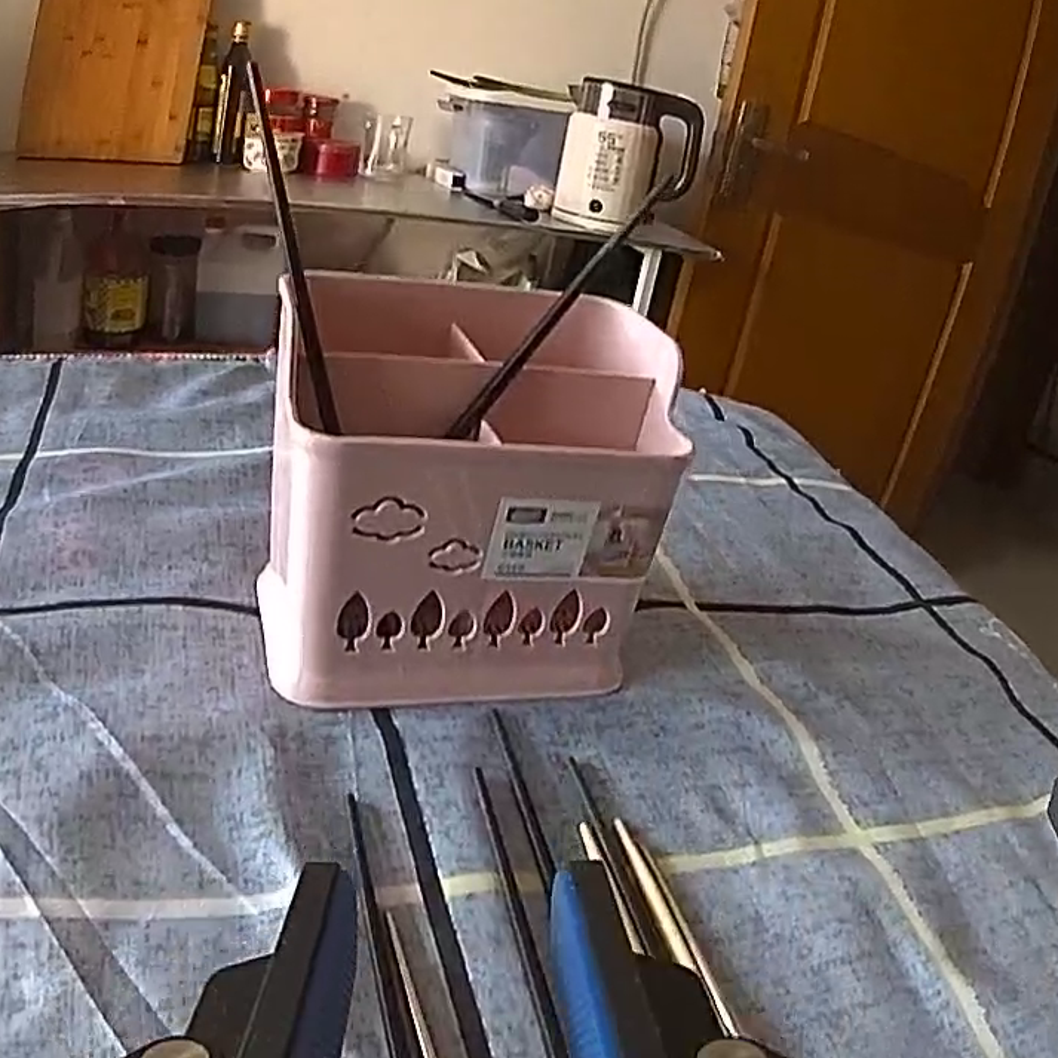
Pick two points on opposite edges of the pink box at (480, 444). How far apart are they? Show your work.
Real size ≈ 17.2 cm
Edge pixels: (460, 700), (493, 289)
Size in pixels = √((493 - 460)² + (700 - 289)²) = 412 px
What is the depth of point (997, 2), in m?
1.174
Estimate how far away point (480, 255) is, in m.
1.466
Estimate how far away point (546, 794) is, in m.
0.324
